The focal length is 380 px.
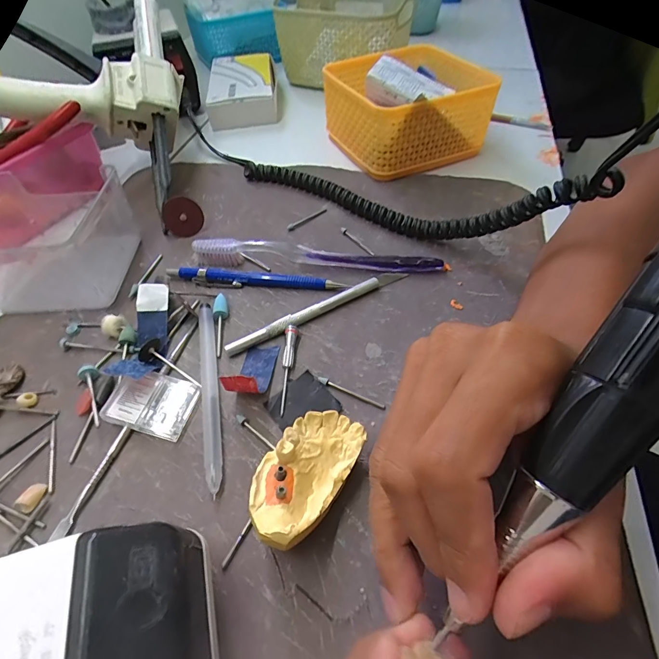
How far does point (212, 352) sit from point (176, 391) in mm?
33

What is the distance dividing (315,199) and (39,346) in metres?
0.242

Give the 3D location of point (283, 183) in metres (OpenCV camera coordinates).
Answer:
(-0.044, -0.140, 0.362)

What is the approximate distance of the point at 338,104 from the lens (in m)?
0.369

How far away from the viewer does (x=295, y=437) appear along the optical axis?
0.181 metres

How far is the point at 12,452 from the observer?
20.8 cm

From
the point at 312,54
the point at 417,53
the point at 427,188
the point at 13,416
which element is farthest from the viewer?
the point at 312,54

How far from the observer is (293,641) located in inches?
6.05

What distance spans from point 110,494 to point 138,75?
1.097 feet

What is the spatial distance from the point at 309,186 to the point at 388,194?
73mm

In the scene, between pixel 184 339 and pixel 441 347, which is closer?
pixel 441 347

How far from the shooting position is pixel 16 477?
0.656ft

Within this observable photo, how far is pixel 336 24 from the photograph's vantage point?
16.73 inches

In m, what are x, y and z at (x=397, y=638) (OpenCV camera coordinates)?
(0.021, 0.094, 0.115)

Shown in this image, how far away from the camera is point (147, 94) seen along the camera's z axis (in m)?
0.321

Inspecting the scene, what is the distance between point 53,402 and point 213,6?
0.607 meters

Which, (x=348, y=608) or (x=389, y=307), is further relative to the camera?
(x=389, y=307)

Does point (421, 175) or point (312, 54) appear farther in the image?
point (312, 54)

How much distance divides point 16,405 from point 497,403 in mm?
261

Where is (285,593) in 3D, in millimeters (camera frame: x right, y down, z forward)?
(-19, 114, 163)

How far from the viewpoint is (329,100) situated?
383 mm

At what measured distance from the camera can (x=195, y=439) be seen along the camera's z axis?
8.24 inches

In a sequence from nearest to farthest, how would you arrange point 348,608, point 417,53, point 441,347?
point 441,347 → point 348,608 → point 417,53
